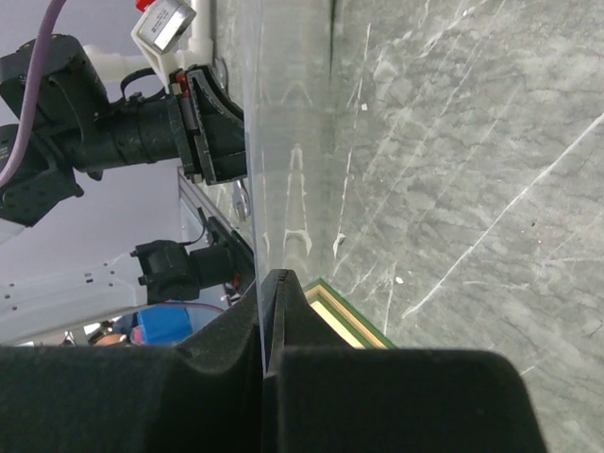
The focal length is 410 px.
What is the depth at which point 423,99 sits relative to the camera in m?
0.279

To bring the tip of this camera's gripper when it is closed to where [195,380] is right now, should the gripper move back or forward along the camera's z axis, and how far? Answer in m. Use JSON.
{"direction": "back", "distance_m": 0.108}

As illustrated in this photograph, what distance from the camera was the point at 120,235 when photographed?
0.857 metres

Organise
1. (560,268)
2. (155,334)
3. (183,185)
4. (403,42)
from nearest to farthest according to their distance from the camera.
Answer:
(560,268)
(403,42)
(183,185)
(155,334)

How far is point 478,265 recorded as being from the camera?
0.877 feet

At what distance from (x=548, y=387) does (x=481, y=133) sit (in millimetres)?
155

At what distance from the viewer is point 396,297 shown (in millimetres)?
343

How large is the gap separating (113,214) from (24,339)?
373 mm

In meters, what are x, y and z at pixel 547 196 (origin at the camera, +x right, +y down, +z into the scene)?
(0.132, -0.016, 0.220)

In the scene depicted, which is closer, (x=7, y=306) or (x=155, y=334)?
(x=7, y=306)

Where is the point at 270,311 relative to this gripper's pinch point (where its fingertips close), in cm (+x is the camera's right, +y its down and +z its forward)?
(0.1, 0.3, -4.9)

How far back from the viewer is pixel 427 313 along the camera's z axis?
31.6 centimetres

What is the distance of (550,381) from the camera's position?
23.9 cm

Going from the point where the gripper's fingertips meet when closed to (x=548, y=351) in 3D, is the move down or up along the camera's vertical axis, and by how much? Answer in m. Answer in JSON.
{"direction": "down", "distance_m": 0.054}

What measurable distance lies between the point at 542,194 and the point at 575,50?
0.072m

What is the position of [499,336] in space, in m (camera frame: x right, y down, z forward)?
(0.126, 0.070, 0.263)

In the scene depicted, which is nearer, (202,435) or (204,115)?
(202,435)

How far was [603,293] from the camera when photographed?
0.677 feet

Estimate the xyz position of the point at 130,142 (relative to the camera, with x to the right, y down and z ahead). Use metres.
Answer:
(-0.156, -0.077, 0.367)

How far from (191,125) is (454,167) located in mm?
225

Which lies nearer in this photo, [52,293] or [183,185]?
[52,293]

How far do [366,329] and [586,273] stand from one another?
8.05 inches

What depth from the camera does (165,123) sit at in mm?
365

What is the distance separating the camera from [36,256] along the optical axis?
779mm

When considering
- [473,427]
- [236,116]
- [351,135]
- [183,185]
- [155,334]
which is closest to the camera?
[473,427]

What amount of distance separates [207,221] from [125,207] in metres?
0.236

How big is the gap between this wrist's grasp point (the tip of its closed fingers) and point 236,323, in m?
0.058
